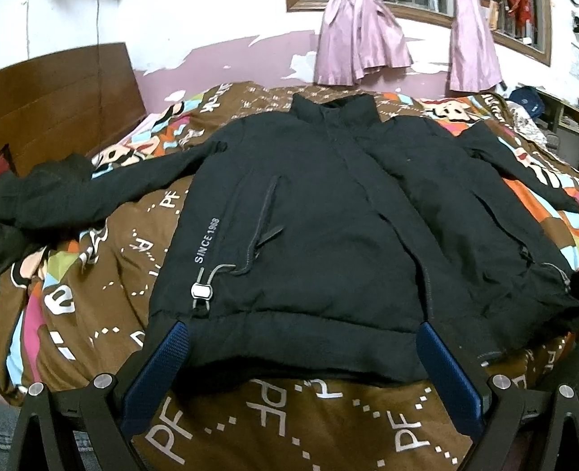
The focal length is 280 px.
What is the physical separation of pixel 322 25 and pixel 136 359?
1393 mm

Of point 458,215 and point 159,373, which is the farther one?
point 458,215

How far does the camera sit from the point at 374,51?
3.386ft

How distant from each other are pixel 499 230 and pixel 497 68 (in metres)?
1.499

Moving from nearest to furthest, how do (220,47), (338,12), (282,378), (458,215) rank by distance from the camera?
(282,378)
(458,215)
(338,12)
(220,47)

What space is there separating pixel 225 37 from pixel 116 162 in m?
0.929

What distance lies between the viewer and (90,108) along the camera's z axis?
0.850 m

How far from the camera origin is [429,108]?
3.346 ft

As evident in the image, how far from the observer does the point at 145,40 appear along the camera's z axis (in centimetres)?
104.0

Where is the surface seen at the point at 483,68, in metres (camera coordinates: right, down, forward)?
(1.022, -0.904, 0.995)

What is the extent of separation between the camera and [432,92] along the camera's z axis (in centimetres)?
119.8

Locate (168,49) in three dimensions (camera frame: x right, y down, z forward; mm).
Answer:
(-639, -971, 1094)

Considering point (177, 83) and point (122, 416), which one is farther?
point (177, 83)

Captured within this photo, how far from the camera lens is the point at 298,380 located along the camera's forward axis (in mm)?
152

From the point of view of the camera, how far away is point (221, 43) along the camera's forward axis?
1102mm

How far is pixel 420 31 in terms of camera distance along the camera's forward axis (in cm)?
100.0

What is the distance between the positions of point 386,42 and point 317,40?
33.4 cm
